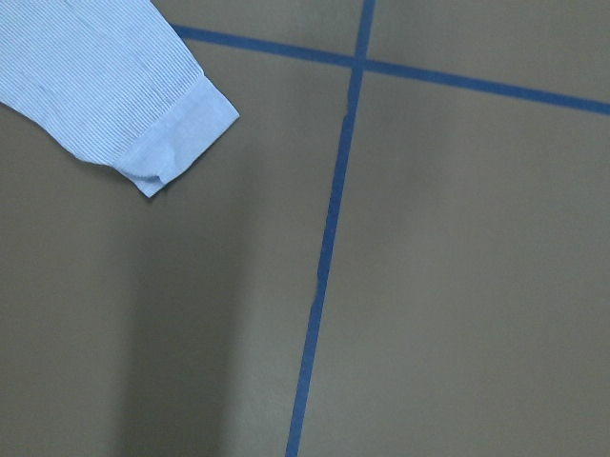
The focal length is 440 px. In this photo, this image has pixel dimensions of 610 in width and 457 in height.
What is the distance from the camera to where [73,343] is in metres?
0.360

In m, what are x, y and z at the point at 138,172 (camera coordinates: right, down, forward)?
(-0.135, -0.044, 0.357)

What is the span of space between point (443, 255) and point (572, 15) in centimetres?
23.3

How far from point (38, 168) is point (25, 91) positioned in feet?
0.212

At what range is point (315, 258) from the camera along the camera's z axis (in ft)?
1.200

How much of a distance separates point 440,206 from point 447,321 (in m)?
0.096

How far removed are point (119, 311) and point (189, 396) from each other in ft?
0.295

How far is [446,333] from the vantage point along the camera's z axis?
36.7 cm

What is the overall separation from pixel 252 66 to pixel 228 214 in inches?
4.95

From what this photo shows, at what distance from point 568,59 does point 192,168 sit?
13.03 inches

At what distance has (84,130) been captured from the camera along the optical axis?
360mm

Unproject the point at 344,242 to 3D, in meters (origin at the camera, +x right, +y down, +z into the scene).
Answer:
(0.032, 0.013, 0.367)

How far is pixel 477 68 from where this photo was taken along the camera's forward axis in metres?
0.371

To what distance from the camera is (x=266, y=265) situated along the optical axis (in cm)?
36.5

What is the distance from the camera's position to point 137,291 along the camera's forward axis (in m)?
0.362

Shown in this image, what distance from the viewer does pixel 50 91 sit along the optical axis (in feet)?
1.198

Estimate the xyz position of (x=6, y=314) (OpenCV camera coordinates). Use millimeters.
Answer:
(-245, 72, 359)

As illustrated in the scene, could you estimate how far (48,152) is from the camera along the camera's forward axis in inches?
14.31
